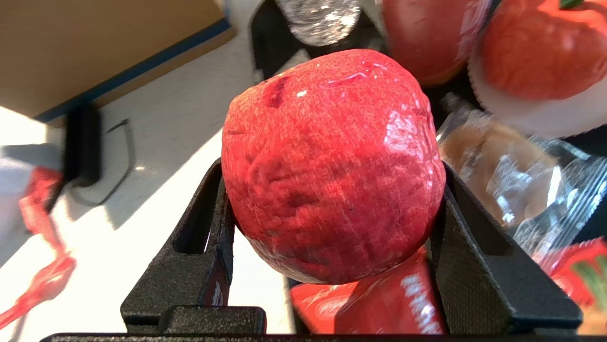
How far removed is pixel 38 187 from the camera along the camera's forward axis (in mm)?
325

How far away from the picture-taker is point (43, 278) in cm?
30.7

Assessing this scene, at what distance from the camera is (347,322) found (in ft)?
0.594

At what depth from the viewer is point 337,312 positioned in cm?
18.7

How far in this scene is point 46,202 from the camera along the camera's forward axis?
333 mm

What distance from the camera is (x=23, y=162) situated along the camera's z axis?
0.312m

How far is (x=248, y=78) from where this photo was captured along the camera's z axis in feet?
1.033

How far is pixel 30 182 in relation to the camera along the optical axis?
12.57 inches
